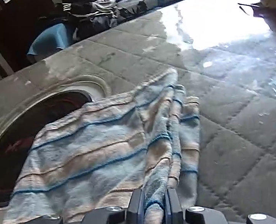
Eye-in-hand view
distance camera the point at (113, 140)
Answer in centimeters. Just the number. 24.2
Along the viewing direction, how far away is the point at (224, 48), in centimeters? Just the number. 35.7
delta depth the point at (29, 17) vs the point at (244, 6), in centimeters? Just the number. 211.7
